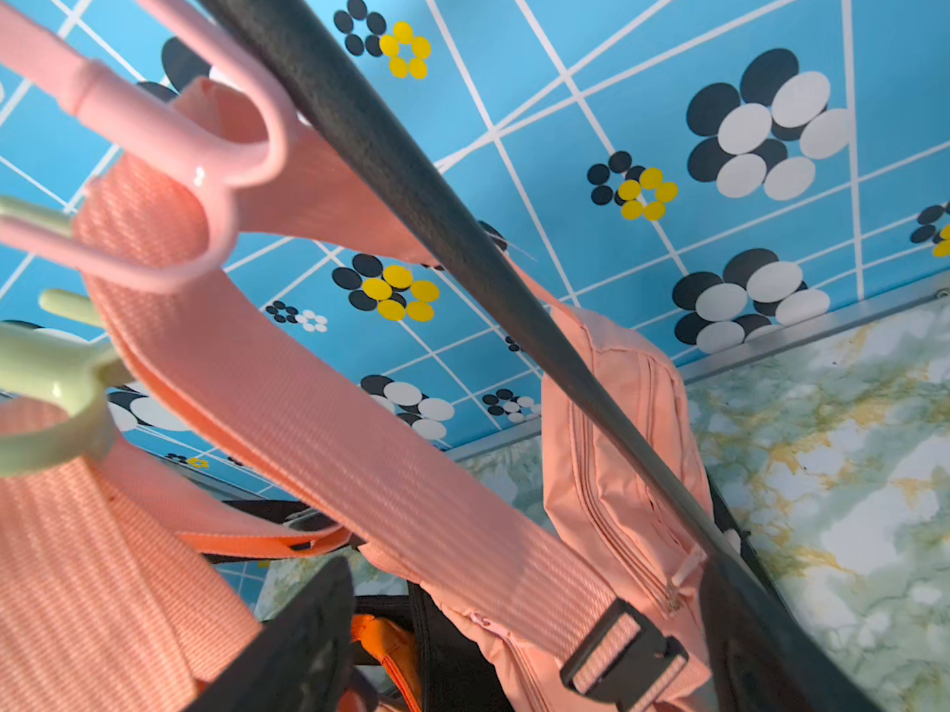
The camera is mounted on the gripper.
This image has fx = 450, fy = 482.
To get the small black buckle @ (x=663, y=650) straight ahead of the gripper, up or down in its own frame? down
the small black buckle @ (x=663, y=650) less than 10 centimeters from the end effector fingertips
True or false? false
